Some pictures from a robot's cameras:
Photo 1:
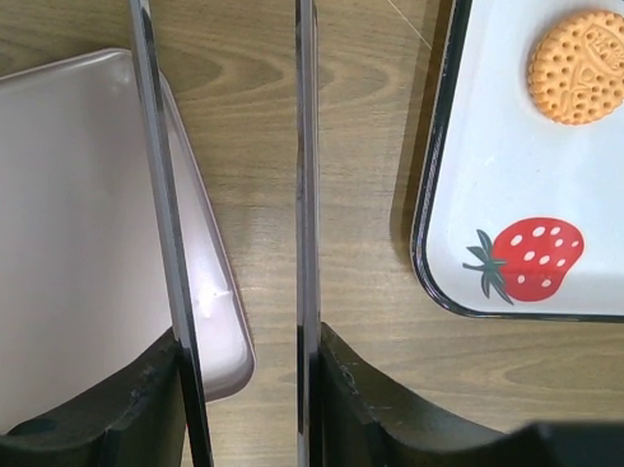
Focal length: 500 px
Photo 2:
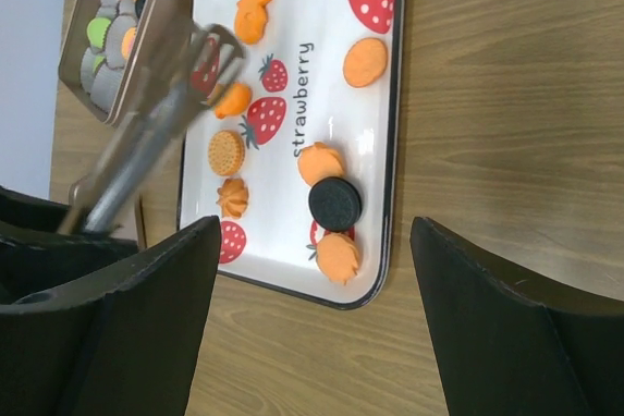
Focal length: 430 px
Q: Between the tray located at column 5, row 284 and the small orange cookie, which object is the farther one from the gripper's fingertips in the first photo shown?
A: The small orange cookie.
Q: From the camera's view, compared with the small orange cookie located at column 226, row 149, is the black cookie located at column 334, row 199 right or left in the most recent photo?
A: Right.
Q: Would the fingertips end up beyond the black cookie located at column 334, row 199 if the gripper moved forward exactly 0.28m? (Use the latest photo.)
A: Yep.
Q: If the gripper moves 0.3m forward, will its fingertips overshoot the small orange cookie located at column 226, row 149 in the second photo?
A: Yep.
